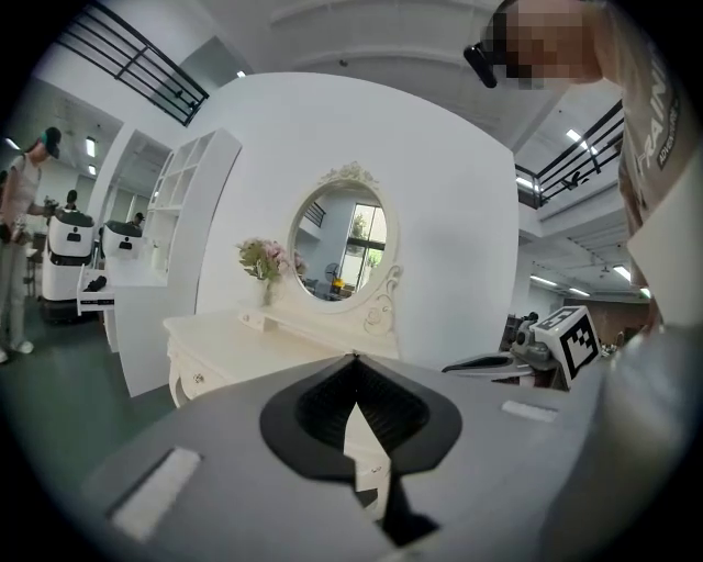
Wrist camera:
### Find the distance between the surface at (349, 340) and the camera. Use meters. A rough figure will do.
0.61 meters

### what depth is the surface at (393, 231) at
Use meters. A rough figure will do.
0.67 meters

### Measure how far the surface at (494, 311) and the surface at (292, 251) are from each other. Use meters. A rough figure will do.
1.03 meters

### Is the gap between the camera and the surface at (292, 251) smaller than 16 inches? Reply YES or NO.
NO

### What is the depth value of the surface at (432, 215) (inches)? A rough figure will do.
27 inches

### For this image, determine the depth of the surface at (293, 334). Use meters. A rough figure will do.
0.71 meters

